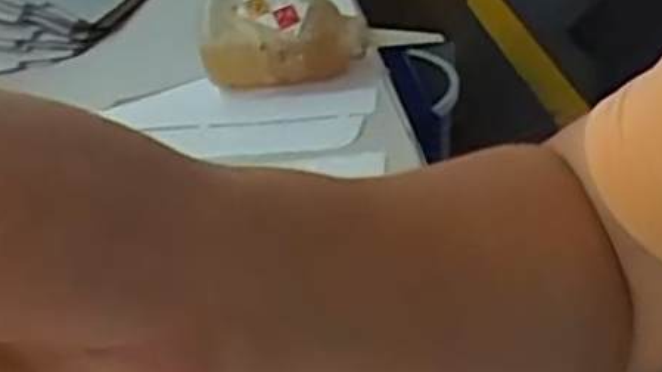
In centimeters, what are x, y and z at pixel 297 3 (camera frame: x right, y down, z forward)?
(-2.3, -12.4, 63.5)

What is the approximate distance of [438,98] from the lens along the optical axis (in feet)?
5.309

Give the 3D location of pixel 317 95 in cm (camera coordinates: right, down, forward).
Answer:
(-0.9, -6.3, 64.8)

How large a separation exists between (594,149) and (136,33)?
599 mm

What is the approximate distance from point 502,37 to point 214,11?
132.2 centimetres

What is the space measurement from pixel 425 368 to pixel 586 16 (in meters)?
0.685

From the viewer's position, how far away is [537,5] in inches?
46.46

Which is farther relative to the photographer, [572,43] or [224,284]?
[572,43]

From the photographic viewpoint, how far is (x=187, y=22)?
865 mm

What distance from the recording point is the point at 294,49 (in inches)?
24.73

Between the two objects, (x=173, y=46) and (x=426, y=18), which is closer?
(x=173, y=46)

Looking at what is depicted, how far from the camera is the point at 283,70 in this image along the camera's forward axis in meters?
0.641

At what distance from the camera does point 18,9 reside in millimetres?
773

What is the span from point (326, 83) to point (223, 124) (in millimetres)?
79

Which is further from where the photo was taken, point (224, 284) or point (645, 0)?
point (645, 0)

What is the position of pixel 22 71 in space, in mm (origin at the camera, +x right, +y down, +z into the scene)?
(-251, -93, 762)

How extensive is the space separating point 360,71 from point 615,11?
28.8 cm

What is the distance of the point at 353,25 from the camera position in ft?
2.114

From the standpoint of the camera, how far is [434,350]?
0.231m

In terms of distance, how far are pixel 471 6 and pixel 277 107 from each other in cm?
122.7

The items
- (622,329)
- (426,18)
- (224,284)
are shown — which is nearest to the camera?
(224,284)

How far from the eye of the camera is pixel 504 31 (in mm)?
1886

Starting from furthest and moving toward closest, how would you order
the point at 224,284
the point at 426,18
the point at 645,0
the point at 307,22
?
the point at 426,18 → the point at 645,0 → the point at 307,22 → the point at 224,284
